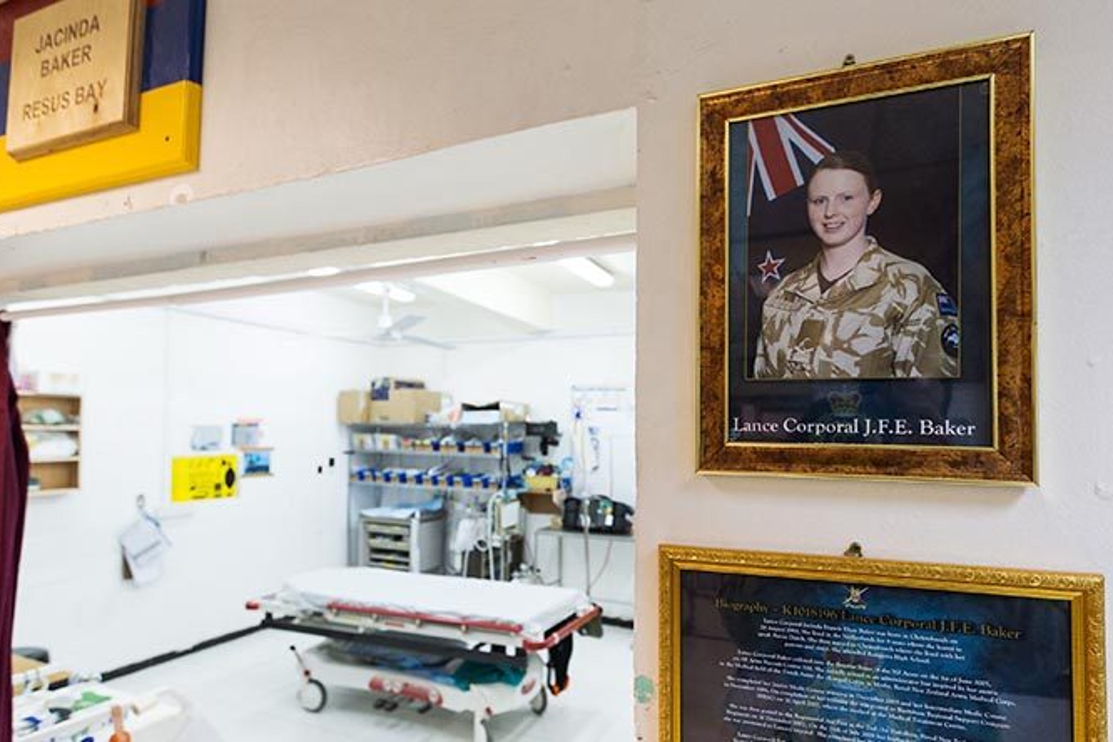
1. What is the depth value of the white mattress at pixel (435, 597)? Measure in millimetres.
4071 mm
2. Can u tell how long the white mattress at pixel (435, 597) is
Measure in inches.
57.1 in
